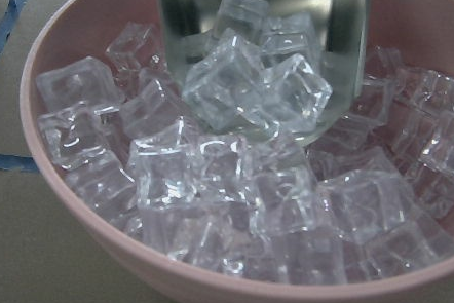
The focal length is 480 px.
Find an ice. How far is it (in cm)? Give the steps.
Pixel: (84, 82)
Endpoints: (70, 64), (85, 104)
Apparent size = sqrt((85 - 70)^2 + (104 - 64)^2) = 43 px
Actual size ≈ 1.8 cm
Distance = focal length * actual size / apparent size = 480 * 1.8 / 43 = 20.1 cm
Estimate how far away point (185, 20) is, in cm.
22.7
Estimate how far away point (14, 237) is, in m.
0.245
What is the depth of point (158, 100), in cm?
21.8
